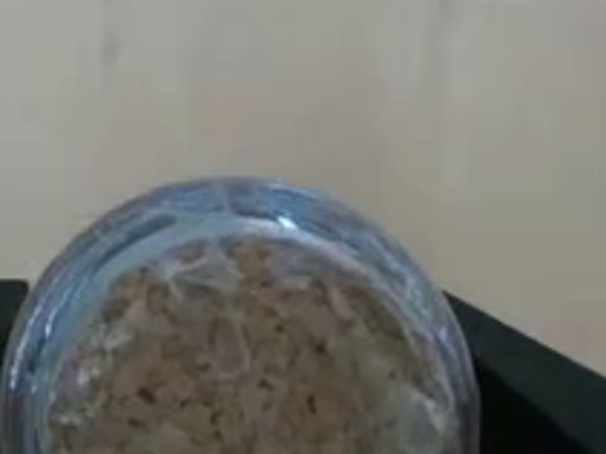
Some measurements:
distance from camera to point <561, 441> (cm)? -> 7.5 cm
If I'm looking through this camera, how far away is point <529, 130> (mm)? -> 186 mm
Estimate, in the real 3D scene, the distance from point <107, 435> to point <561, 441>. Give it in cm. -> 3.4 cm
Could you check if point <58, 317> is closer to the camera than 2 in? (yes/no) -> No
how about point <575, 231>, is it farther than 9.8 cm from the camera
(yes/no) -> Yes
